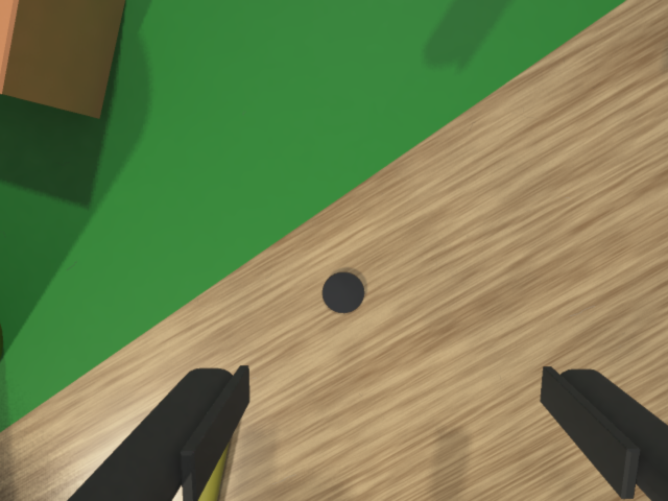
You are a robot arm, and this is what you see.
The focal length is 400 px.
Euclidean the block located at (30, 48)–the coin located at (342, 292) (centimetres) = 13.8
depth margin the coin located at (342, 292) over the block located at (30, 48) (centimetres) = 5.0
the spot at (347, 94) depth value (centimetres) = 17.3
real distance the spot at (287, 95) to the spot at (114, 244) (centimetres) = 10.1
the spot at (287, 95) z-depth (centimetres) = 17.4
point-to-point distance the spot at (347, 94)–the spot at (588, 125) (centimetres) = 11.0
the spot at (299, 313) camera depth (centimetres) = 19.1
viewer distance to the spot at (114, 244) (centimetres) = 18.9
